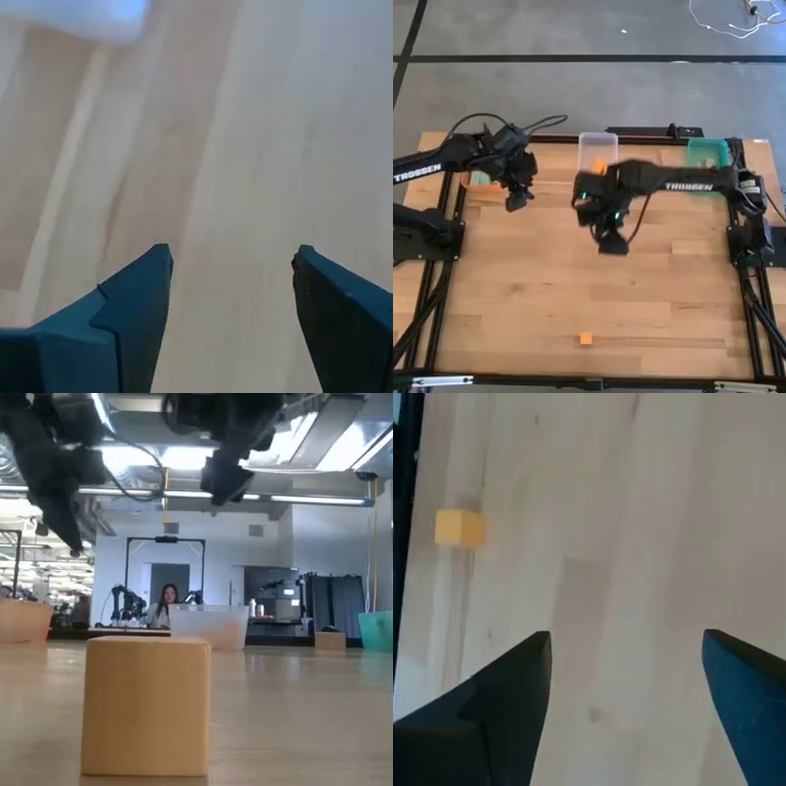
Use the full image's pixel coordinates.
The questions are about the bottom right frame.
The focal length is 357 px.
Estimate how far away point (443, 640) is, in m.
0.367
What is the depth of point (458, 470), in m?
0.346
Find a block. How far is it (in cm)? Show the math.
Position in the image: (460, 526)
Opposite edges: (436, 529), (485, 529)
Size in the image = 485 − 436 = 49 px
Real size ≈ 4.3 cm
Distance = focal length × real size ÷ size in the image = 357 × 4.3 ÷ 49 = 31.3 cm
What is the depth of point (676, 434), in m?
0.261
